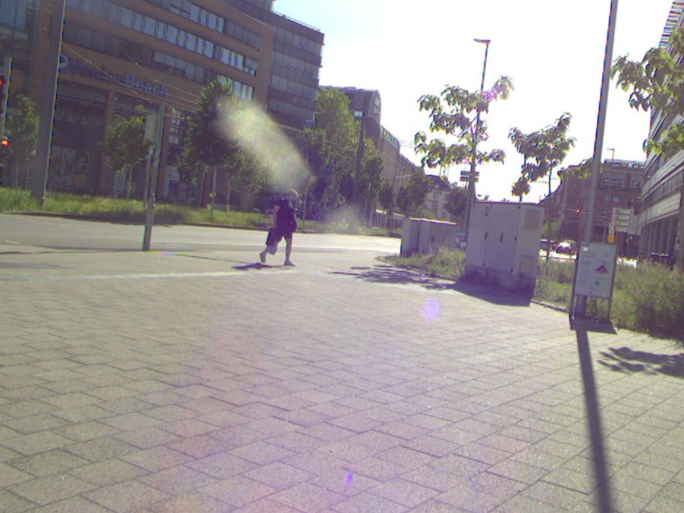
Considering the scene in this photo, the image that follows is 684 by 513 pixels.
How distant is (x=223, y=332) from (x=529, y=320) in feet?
17.9

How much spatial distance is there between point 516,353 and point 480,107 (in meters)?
16.0

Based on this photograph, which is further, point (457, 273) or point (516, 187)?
point (516, 187)

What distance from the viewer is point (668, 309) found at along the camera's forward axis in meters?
11.8

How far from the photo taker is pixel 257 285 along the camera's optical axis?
1327 centimetres

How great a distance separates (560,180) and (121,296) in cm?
2527

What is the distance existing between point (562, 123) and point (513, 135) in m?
2.74

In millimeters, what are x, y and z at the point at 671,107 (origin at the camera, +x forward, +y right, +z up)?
(14674, 6607, 2872)

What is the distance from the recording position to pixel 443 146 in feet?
80.4

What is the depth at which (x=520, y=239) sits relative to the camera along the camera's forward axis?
16247mm

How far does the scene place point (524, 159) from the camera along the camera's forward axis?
31.8 m

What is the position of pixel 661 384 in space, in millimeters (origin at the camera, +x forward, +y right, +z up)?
(7376, 3187, -1239)

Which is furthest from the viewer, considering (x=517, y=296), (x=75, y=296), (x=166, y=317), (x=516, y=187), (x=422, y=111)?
(x=516, y=187)

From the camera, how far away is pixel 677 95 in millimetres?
14301

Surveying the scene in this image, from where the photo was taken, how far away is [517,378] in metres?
7.05

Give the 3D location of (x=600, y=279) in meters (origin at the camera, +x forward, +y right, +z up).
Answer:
(12.60, 4.39, -0.38)

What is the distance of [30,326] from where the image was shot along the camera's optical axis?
762 centimetres

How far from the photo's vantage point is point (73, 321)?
321 inches

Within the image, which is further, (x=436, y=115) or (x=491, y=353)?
(x=436, y=115)

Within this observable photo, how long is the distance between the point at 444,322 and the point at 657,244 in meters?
67.1

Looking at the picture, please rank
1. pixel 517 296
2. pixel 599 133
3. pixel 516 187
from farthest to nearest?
1. pixel 516 187
2. pixel 517 296
3. pixel 599 133

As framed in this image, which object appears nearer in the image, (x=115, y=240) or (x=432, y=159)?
(x=115, y=240)

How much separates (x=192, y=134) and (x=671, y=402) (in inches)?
1298
